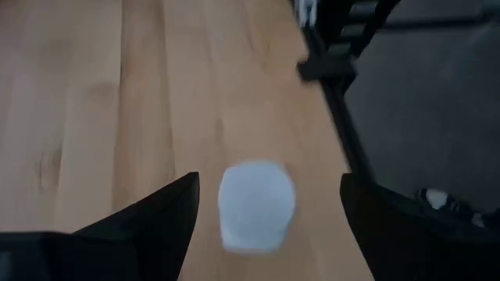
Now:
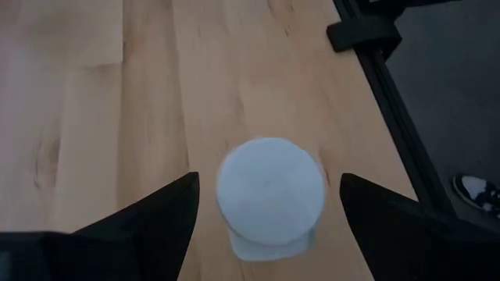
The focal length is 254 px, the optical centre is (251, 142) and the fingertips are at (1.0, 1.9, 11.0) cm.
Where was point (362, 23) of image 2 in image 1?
[325, 61]
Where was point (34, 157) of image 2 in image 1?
[38, 164]
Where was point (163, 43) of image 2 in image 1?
[156, 69]
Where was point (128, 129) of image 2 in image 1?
[123, 142]
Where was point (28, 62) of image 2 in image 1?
[31, 81]
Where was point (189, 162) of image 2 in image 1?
[176, 172]
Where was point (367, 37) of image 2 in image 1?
[329, 72]
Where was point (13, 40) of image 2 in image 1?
[16, 62]
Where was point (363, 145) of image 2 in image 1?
[322, 163]
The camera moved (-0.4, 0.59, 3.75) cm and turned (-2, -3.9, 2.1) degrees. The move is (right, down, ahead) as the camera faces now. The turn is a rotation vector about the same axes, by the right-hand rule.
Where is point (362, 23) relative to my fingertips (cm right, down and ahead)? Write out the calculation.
Match in image 1: (325, 61)
Lens distortion: small
Corrected for the turn = (325, 61) rotated by (2, 3.9, -2.1) degrees = (342, 46)
Parallax in y = 46 − 23 = 23 px
Pixels from centre = 46 − 142 = -96 px
Depth = (focal length × move down − pixels from centre × move ahead) / parallax = (254 × 0.59 − (-96) × 3.75) / 23 = (149.86 − (-360)) / 23 = 509.86 / 23 = 22.2 cm
Right of the camera = (x − centre x) × depth / focal length = (362 − 251) × 22.2 / 254 = 9.7 cm
Down from the camera = (y − centre y) × depth / focal length = (23 − 142) × 22.2 / 254 = -10.4 cm
Offset = (right, down, depth) − fingertips = (9.7, -10.4, 22.2) − (1.0, 1.9, 11.0) = (8.7, -12.3, 11.2) cm
Between the fingers? no
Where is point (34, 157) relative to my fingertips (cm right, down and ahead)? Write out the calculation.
Match in image 1: (38, 164)
Lens distortion: small
Corrected for the turn = (38, 164) rotated by (2, 3.9, -2.1) degrees = (67, 161)
Parallax in x = 67 − 34 = 33 px
Pixels from centre = 67 − 251 = -184 px
Depth = (focal length × move right − pixels from centre × move ahead) / parallax = (254 × (-0.4) − (-184) × 3.75) / 33 = (-101.6 − (-690)) / 33 = 588.4 / 33 = 17.8 cm
Right of the camera ≈ -15.4 cm
Down from the camera ≈ 1.0 cm
Offset = (right, down, depth) − fingertips = (-15.4, 1.0, 17.8) − (1.0, 1.9, 11.0) = (-16.4, -0.9, 6.8) cm
Between the fingers? no
